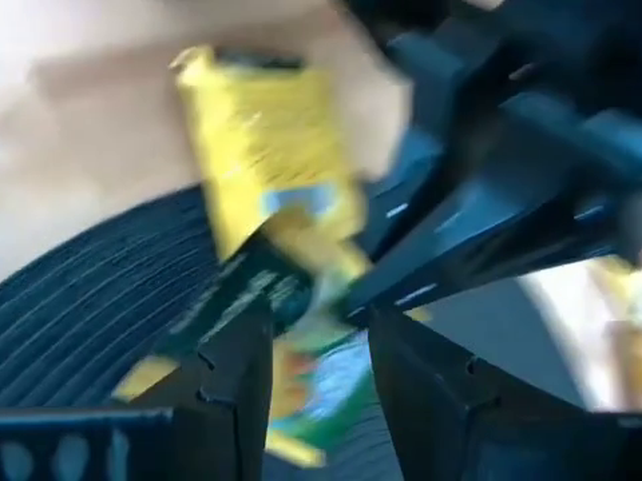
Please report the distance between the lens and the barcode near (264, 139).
15.5 cm
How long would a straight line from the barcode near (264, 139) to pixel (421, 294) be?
7.8 cm
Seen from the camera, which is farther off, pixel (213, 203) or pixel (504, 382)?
pixel (213, 203)
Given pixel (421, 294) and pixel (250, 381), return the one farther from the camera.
pixel (421, 294)
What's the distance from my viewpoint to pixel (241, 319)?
9.0 cm
